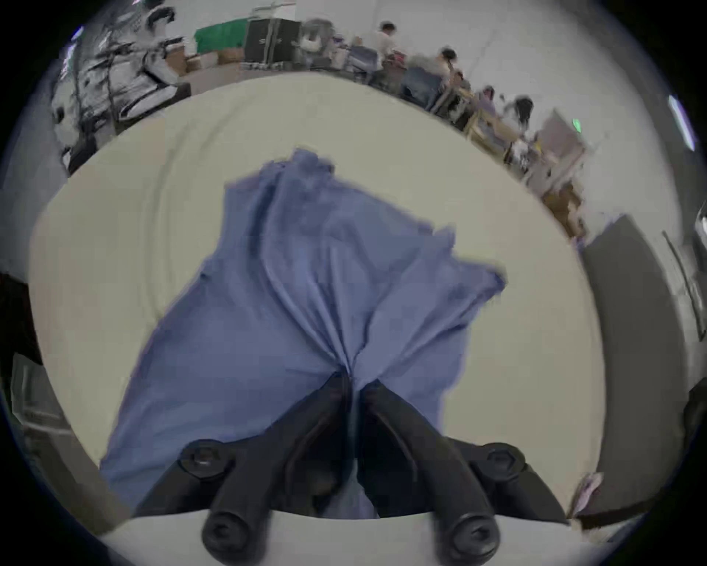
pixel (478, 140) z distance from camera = 179.4 centimetres.
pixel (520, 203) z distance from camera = 63.8 centimetres.
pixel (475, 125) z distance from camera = 175.8 centimetres.
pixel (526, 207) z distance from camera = 65.3 centimetres.
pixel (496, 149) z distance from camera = 175.1 centimetres.
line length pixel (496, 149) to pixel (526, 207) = 193.1 centimetres.
